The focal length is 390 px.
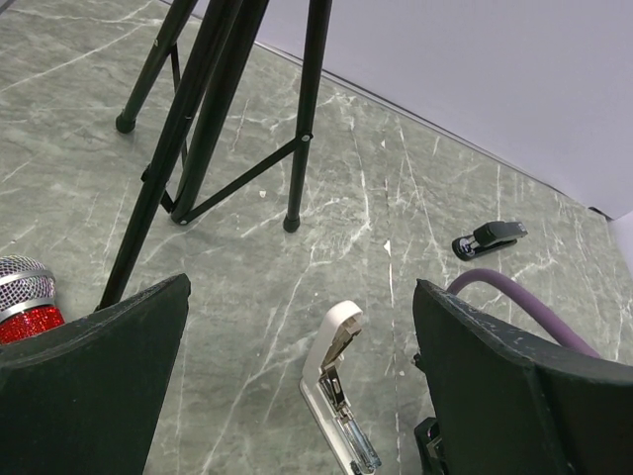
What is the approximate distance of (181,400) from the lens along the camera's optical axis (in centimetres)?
31.7

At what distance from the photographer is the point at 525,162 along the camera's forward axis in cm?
79.8

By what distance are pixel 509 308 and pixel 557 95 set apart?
39.0 cm

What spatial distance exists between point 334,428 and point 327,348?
93 mm

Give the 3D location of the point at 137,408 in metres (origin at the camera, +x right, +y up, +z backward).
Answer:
(-0.050, -0.047, -0.108)

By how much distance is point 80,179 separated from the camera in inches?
14.61

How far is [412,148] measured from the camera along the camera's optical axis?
65.1cm

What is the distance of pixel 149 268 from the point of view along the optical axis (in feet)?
1.18

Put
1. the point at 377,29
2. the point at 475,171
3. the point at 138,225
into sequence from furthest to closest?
the point at 475,171, the point at 377,29, the point at 138,225

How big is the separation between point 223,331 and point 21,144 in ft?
0.85

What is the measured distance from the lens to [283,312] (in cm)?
39.8

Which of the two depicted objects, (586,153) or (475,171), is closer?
(475,171)

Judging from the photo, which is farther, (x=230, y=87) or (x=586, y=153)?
(x=586, y=153)

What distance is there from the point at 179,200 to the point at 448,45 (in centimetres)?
50.7

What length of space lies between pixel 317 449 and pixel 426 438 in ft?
0.34

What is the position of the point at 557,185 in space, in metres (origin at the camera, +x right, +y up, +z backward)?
(0.529, 0.119, -0.839)

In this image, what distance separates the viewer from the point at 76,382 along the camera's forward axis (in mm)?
80

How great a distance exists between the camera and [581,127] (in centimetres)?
71.1

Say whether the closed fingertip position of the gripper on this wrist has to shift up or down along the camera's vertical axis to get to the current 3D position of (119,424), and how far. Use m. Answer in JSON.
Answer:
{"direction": "down", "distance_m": 0.029}

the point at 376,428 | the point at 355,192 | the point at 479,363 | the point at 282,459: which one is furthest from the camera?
the point at 355,192

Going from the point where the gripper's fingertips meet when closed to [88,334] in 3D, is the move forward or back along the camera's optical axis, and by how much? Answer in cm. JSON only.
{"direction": "back", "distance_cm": 6.1}

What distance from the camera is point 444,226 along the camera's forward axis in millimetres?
586

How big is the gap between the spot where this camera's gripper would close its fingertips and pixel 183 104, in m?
0.12

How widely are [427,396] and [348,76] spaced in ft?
1.75

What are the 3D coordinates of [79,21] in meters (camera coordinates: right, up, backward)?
(-0.287, 0.267, -0.467)

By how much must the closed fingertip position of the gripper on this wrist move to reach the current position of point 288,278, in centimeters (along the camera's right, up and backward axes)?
(-2.3, -2.4, -27.1)

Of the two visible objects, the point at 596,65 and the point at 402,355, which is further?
the point at 596,65
